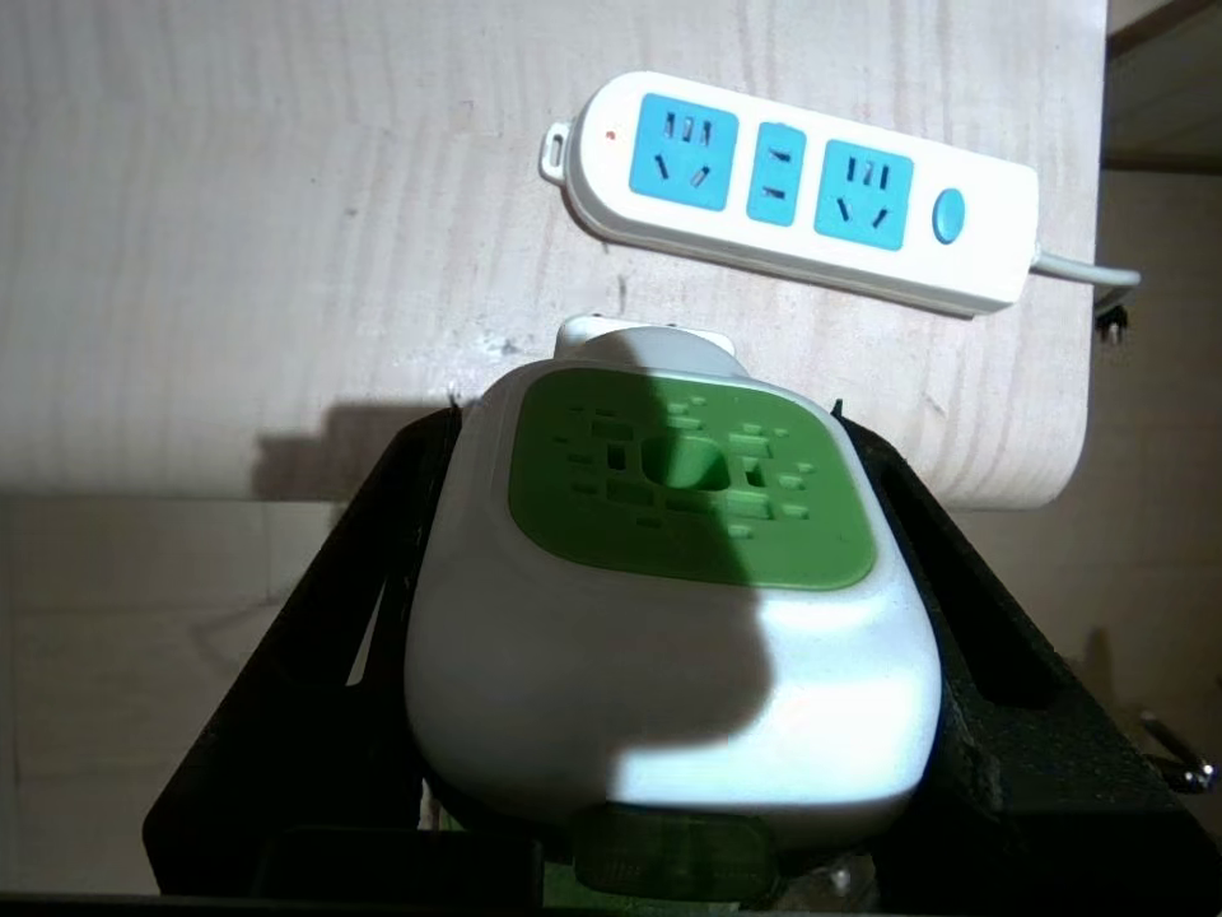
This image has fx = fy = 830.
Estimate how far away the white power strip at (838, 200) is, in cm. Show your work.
Real size ≈ 17.8 cm
Edges: (545, 137), (1035, 243)
Size in pixels = √((1035 − 545)² + (243 − 137)²) = 501 px
Distance from the camera = focal length × real size / size in pixels = 830 × 17.8 / 501 = 29.5 cm
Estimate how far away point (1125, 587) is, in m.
1.202
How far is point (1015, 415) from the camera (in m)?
0.324
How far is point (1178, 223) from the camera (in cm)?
110.4
